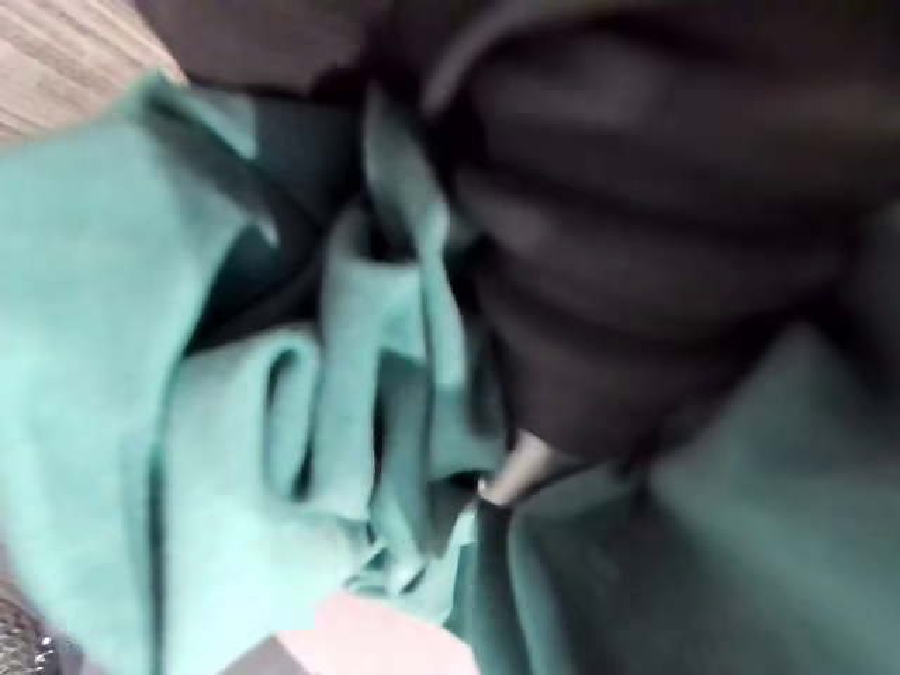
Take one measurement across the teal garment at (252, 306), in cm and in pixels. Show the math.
Real size ~ 7.8 cm
Opposite edges: (252, 99), (252, 644)
Apparent size = 644 - 99 = 545 px
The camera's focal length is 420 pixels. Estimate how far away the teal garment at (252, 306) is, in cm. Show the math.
Distance = focal length * real size / apparent size = 420 * 7.8 / 545 = 6.0 cm
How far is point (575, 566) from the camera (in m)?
0.08
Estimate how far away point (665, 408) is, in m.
0.07
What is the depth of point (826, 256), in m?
0.06
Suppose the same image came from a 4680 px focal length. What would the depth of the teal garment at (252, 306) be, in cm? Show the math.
Distance = focal length * real size / apparent size = 4680 * 7.8 / 545 = 67.0 cm
